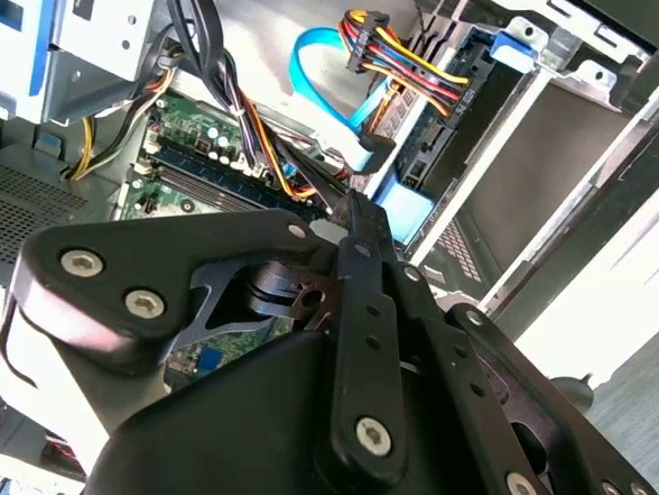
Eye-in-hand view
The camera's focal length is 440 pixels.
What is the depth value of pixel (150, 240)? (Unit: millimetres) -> 85 millimetres
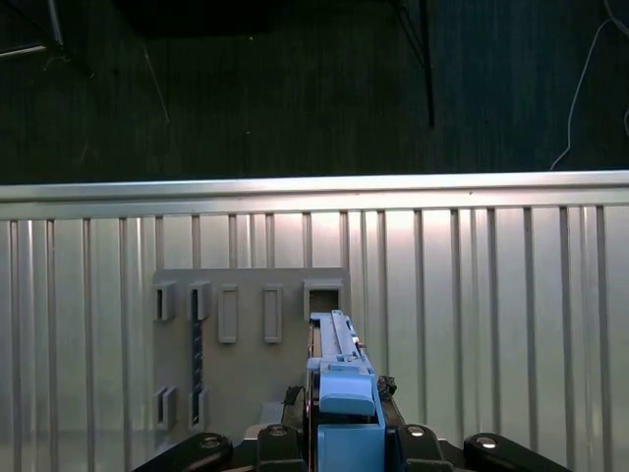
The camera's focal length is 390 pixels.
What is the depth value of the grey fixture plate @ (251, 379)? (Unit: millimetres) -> 404 millimetres
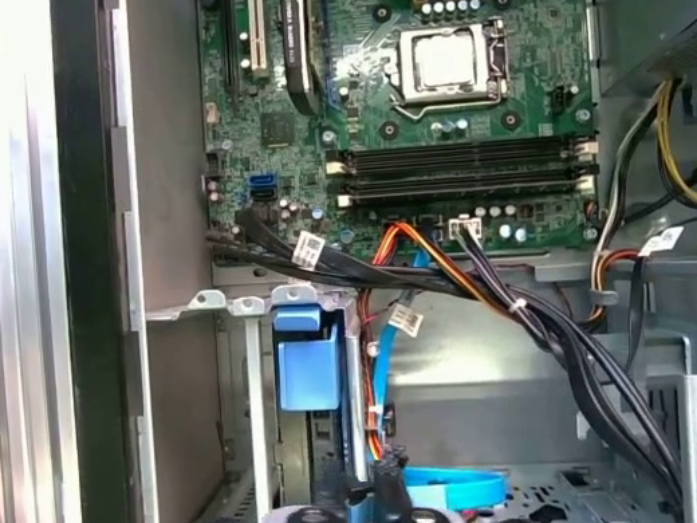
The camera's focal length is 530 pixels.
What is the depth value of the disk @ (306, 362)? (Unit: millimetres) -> 200 millimetres
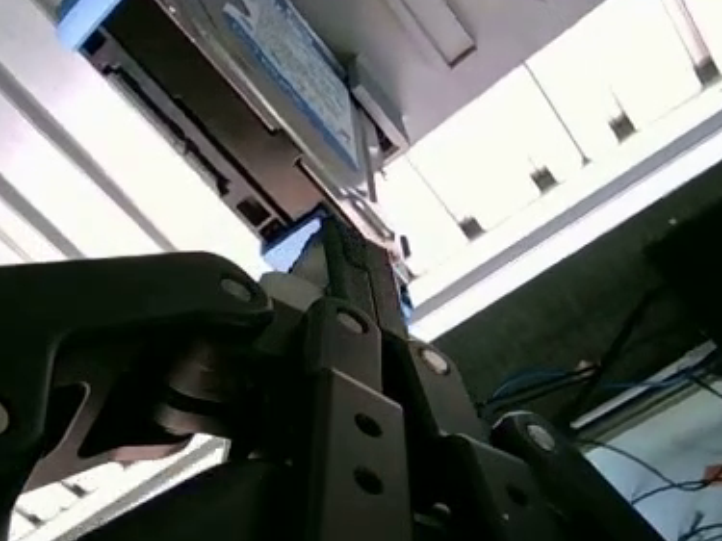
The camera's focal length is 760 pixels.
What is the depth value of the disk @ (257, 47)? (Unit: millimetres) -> 209 millimetres
